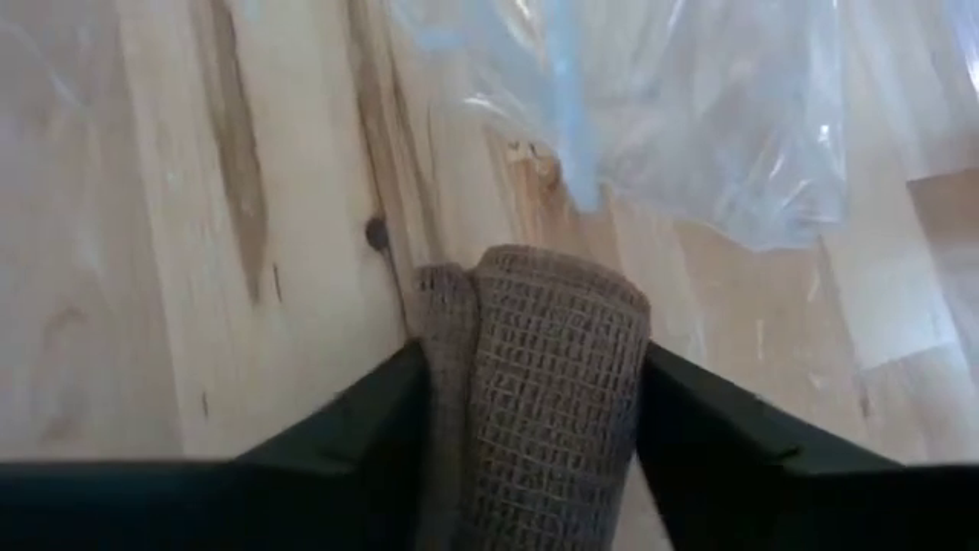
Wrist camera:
1. From the tips of the fingers, how far is it to the bandage at (552, 368)?
The bandage at (552, 368) lies roughly 21 millimetres from the fingertips.
